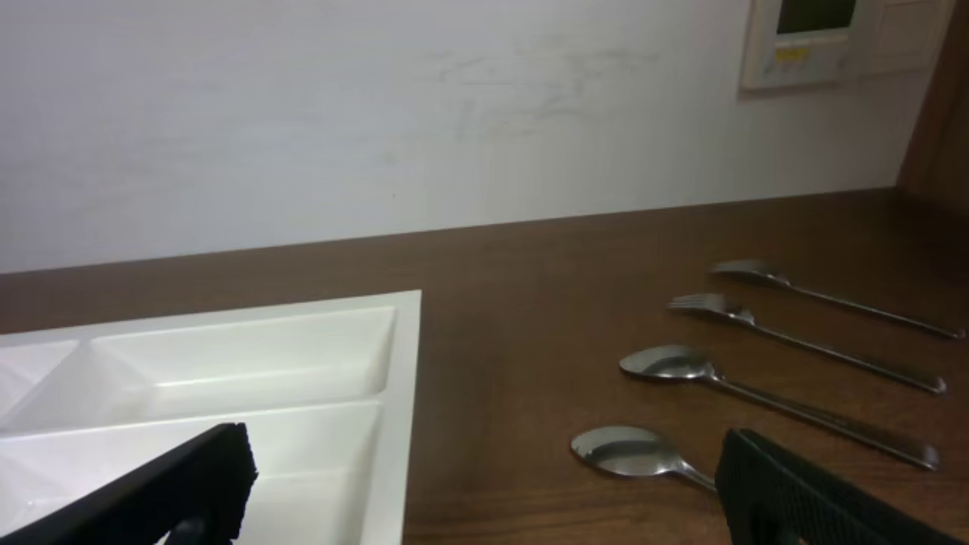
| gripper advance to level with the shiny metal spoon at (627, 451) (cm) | 16.0 |
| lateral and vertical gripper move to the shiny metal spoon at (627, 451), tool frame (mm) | 91 right, 159 down |
